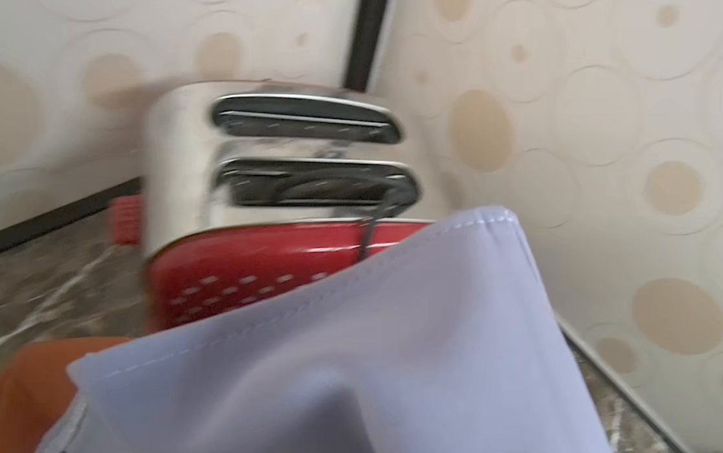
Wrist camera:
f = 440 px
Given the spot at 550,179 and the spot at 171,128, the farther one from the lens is the spot at 550,179.
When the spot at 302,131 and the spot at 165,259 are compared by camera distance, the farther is the spot at 302,131.
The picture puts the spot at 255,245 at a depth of 0.305 m.
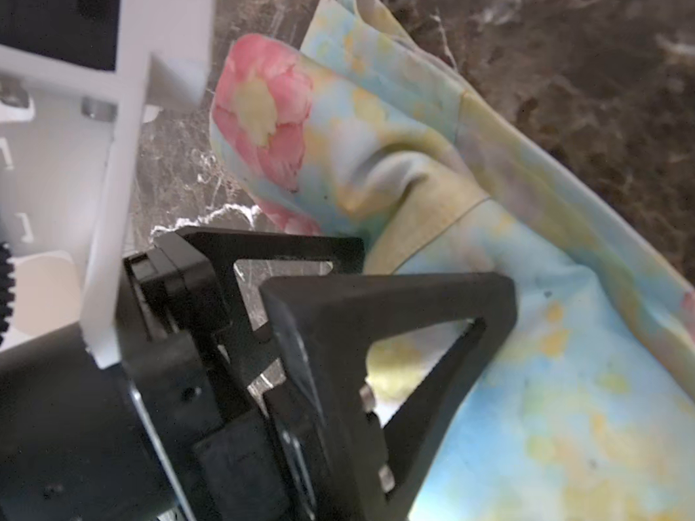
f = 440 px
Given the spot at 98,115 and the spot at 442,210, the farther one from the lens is the spot at 442,210.
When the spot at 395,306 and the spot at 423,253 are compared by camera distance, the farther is the spot at 423,253.
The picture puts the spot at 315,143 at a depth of 0.147 m.
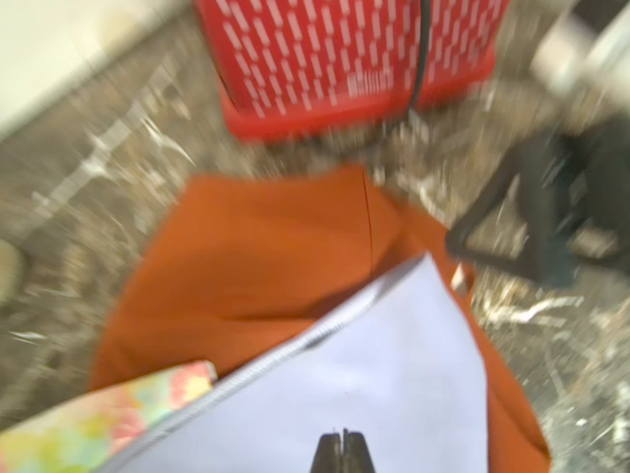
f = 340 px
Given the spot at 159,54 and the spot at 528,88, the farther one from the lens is the spot at 159,54.
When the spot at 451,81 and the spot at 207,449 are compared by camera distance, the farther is the spot at 451,81.
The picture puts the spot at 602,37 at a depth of 0.167 m.
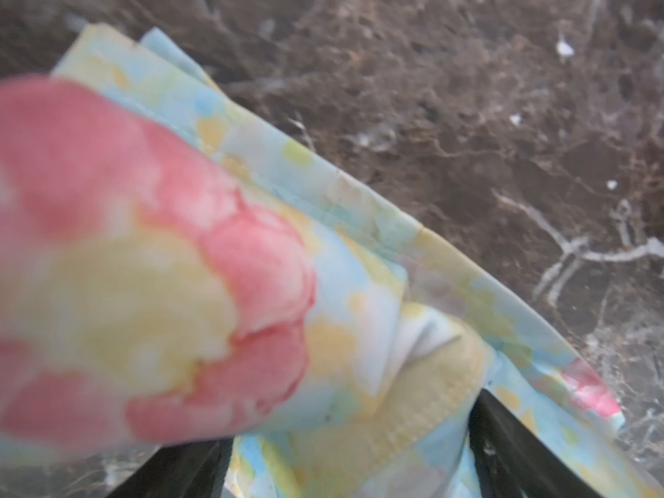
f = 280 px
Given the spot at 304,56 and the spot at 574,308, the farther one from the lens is the spot at 574,308.
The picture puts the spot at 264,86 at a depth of 0.092 m.
